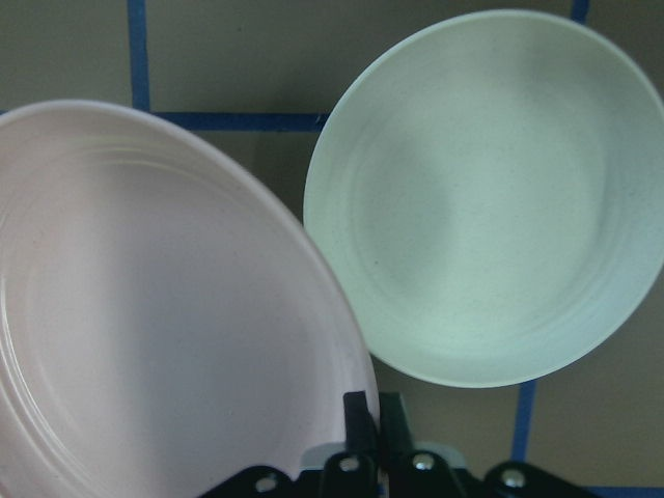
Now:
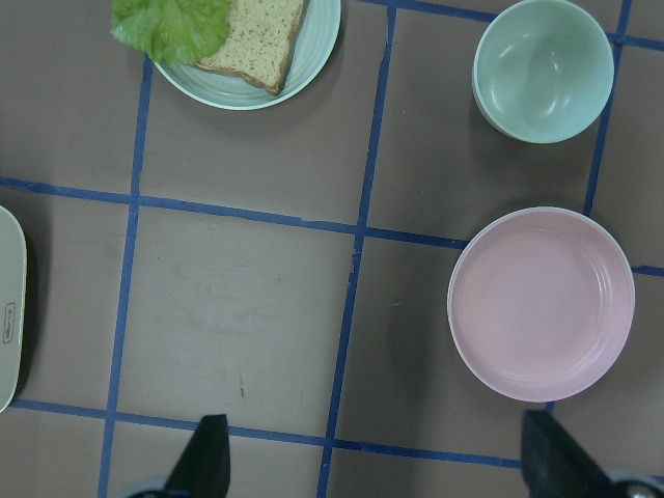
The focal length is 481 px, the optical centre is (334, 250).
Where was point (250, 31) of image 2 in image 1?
out of view
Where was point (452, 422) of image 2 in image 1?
hidden
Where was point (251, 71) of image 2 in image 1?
out of view
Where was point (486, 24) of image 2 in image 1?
out of view
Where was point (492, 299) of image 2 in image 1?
[399, 220]
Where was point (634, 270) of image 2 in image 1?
out of view
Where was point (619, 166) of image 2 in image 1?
out of view
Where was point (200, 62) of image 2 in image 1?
out of view
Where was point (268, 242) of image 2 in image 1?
out of view
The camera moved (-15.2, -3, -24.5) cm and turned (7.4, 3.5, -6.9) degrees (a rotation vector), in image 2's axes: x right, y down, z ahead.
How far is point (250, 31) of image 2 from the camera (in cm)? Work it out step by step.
Same point in image 1: out of view, so can't triangulate
Depth: about 47.8 cm
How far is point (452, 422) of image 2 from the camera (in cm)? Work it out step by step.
Same point in image 1: hidden, so can't triangulate
Depth: about 54.3 cm
